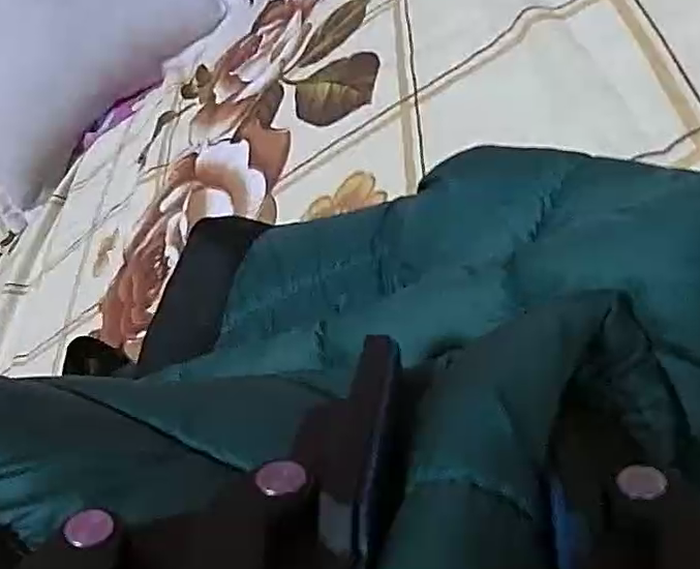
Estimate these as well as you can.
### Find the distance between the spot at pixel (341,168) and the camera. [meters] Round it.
0.29 m

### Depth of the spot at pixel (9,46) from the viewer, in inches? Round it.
24 in

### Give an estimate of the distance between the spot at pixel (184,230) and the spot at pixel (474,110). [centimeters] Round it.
20 cm

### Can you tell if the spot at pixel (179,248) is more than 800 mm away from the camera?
Nope

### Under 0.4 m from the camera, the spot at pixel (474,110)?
Yep

